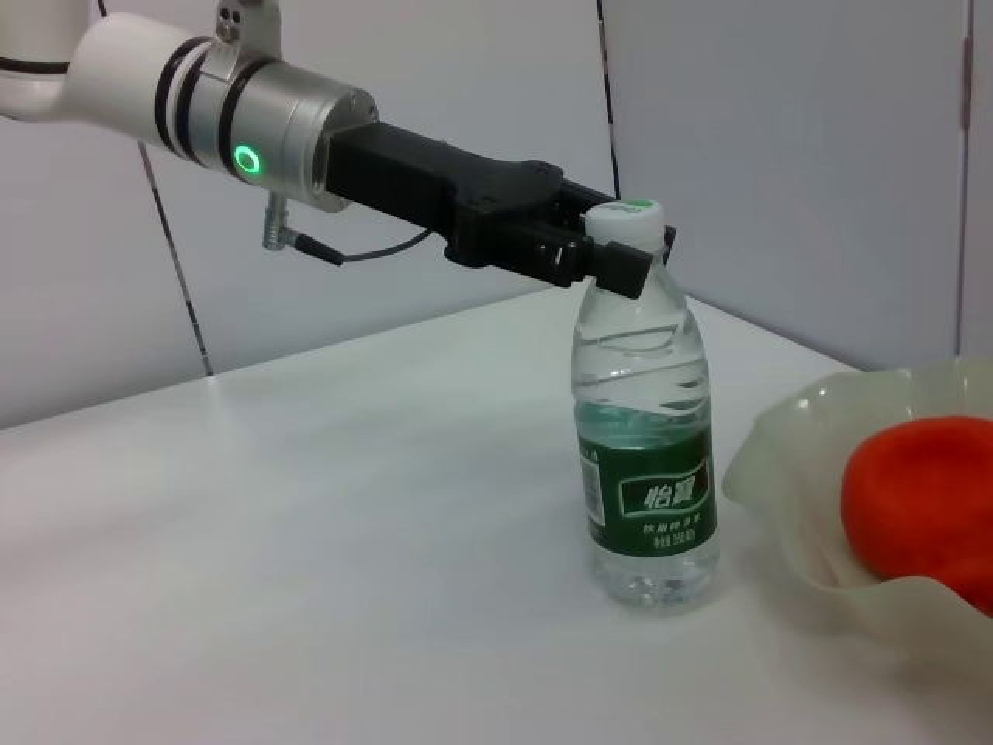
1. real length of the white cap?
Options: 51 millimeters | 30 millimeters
30 millimeters
